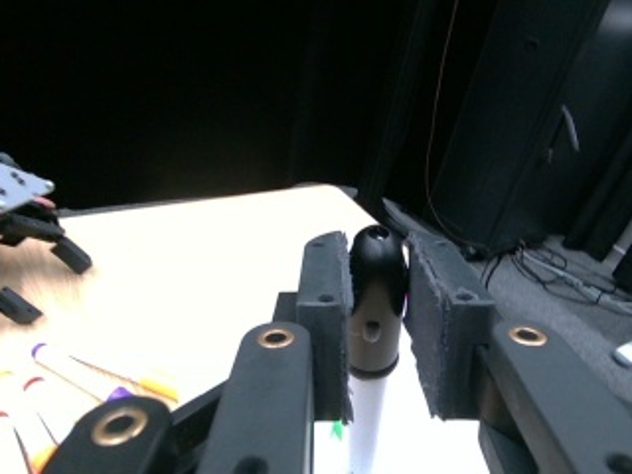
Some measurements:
Query: Checking: how far is the point at [546, 226] from my camera right now? Reply in plain English.
Result: Relative to the camera, the point at [546, 226] sits at a depth of 193.1 cm.
Query: what is distance between the point at [135, 241] and the point at [40, 313]
Reply in plain English.
Result: Going straight from the point at [135, 241] to the point at [40, 313] covers 14.8 cm.
Query: Work out how far the point at [518, 340] is from the point at [431, 145]. Reply in plain English.
Result: A string stretched from the point at [518, 340] to the point at [431, 145] would measure 162.2 cm.
Query: Compute the depth of the point at [587, 230] in camera coordinates. Reply in plain English.
Result: The depth of the point at [587, 230] is 202.5 cm.
